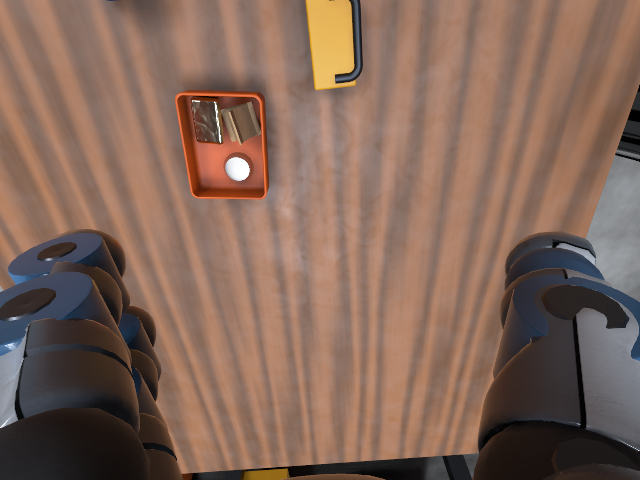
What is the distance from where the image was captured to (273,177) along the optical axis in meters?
0.47

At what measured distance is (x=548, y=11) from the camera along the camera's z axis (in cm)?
38.1

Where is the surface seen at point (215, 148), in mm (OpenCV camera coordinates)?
(-139, -121, 446)

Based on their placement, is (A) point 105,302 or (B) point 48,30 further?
(B) point 48,30

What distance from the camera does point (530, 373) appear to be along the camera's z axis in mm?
61

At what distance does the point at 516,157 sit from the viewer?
18.27 inches

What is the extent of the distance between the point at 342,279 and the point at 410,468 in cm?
257.7

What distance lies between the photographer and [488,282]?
22.45 inches

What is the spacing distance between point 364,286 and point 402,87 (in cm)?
30.9

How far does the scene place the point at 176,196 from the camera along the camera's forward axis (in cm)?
48.2

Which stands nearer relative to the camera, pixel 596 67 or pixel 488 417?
pixel 488 417

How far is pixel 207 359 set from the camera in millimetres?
647

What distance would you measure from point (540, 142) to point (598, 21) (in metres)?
0.14

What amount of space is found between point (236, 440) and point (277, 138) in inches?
27.67

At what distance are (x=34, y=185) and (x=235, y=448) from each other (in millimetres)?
688

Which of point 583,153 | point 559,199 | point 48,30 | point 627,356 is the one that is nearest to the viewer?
point 627,356

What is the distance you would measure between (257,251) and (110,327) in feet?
1.50

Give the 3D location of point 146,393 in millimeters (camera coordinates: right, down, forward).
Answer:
(-45, 40, 87)

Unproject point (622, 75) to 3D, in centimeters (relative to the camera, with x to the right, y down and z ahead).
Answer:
(37.4, -20.4, 41.6)

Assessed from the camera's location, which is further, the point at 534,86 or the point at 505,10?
the point at 534,86

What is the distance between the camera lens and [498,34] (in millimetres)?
391

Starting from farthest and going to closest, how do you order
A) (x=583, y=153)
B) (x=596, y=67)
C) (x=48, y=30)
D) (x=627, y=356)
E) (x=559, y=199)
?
(x=559, y=199), (x=583, y=153), (x=596, y=67), (x=48, y=30), (x=627, y=356)

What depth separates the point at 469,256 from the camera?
0.54 meters
